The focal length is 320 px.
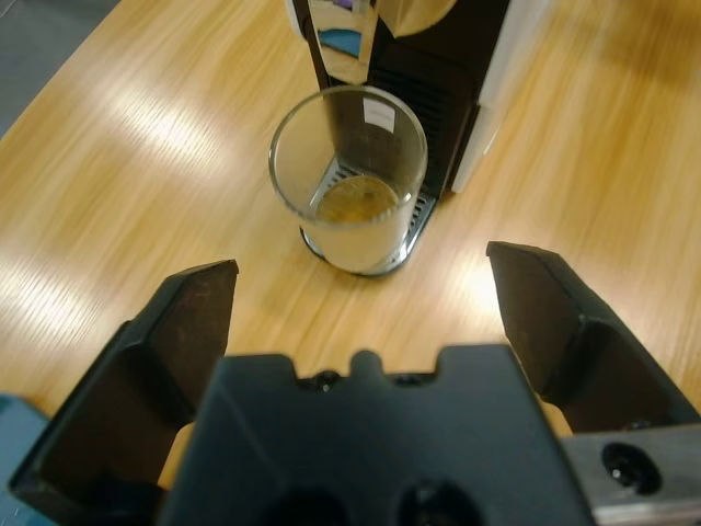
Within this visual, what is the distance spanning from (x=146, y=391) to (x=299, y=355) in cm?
15.8

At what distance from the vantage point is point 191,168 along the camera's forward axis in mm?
275

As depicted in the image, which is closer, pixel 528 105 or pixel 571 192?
pixel 571 192

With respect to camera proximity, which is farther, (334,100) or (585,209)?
(585,209)

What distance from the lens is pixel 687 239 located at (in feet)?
0.763

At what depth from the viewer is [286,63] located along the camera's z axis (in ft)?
0.973

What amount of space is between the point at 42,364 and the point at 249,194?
204 mm

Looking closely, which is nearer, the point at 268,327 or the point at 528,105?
the point at 268,327

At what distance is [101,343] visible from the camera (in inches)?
9.55

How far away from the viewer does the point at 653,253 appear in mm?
232

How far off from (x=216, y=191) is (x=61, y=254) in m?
0.136

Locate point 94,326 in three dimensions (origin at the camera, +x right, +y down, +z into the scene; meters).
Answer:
(-0.201, 0.032, 0.247)

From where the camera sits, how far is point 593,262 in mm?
234

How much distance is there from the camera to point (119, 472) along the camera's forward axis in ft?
0.219

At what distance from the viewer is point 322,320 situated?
0.237m

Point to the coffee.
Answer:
[353, 199]

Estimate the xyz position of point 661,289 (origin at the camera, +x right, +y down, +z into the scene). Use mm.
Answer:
(213, 4, 225)

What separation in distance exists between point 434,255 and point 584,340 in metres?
0.173
